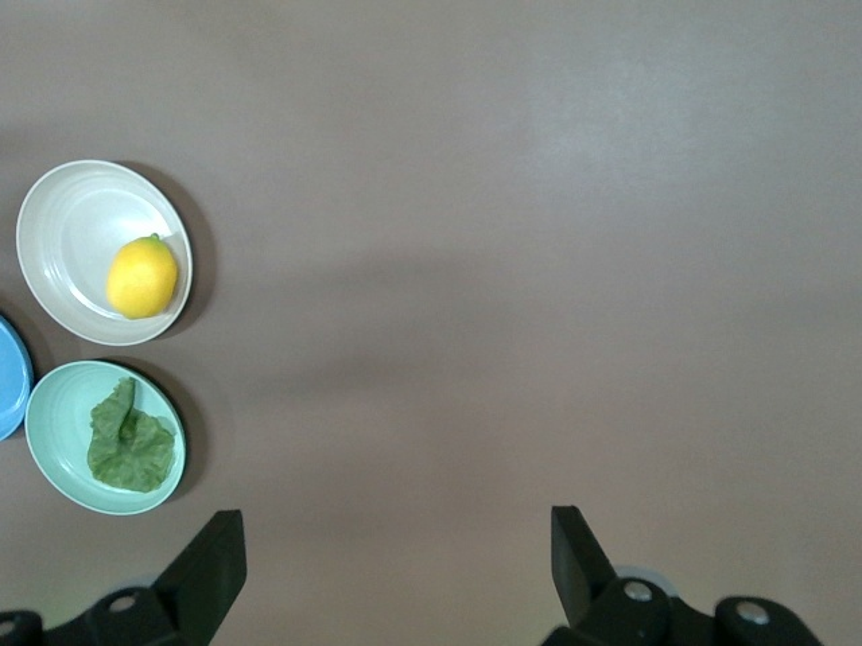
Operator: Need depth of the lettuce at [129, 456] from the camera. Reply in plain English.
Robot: Around 24.6 inches.
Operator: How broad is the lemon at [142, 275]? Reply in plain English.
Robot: I'd estimate 3.1 inches.
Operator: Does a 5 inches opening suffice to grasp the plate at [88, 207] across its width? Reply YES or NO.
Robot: NO
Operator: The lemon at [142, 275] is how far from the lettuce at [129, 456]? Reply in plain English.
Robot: Around 9.8 inches, point to point.
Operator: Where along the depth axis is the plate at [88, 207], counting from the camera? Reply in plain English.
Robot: Looks like 22.0 inches.
